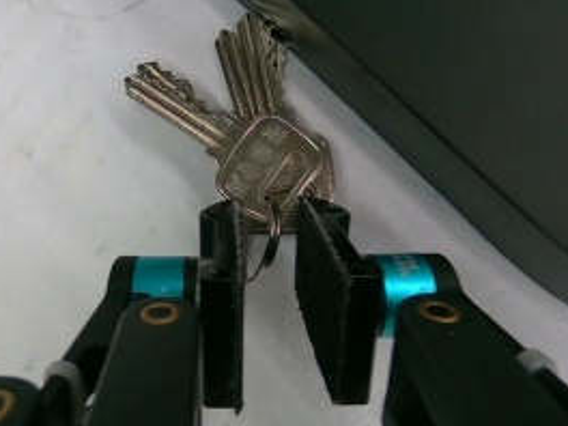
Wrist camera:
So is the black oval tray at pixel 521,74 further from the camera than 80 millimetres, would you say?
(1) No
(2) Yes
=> (2) Yes
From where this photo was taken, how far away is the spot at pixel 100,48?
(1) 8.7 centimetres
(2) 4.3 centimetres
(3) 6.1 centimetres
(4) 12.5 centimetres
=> (4) 12.5 centimetres
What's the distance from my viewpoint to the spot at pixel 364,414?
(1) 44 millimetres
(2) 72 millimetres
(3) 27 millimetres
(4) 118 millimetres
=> (4) 118 millimetres
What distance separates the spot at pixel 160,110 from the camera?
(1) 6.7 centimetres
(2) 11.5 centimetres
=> (2) 11.5 centimetres
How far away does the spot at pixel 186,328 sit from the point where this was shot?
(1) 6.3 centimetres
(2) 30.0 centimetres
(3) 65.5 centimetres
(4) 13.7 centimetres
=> (1) 6.3 centimetres
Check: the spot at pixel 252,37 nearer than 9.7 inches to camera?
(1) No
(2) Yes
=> (2) Yes
